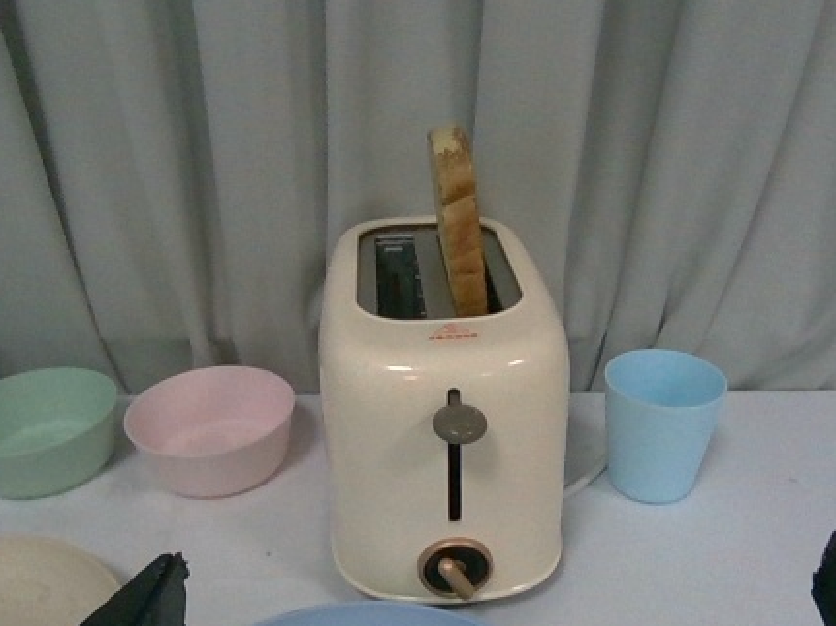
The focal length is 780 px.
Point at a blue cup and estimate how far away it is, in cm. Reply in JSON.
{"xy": [646, 413], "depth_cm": 47.7}
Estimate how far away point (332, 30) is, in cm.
46.7
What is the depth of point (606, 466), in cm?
54.5
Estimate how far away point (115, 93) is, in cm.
49.5
